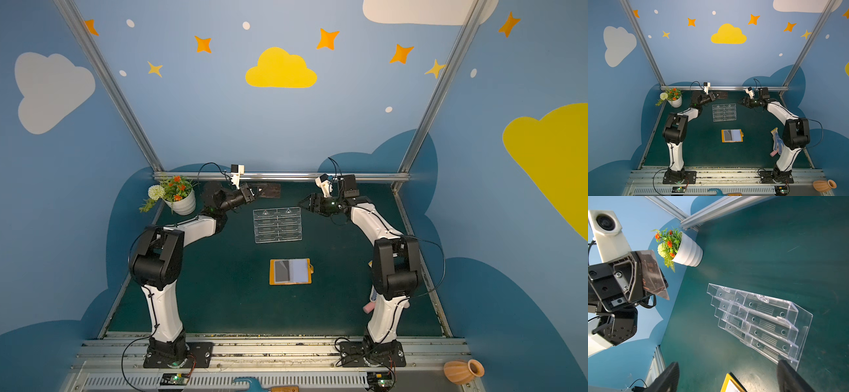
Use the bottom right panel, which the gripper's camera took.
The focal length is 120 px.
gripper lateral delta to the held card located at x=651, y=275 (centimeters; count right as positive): -9.2
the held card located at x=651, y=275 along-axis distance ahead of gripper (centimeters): 9.4
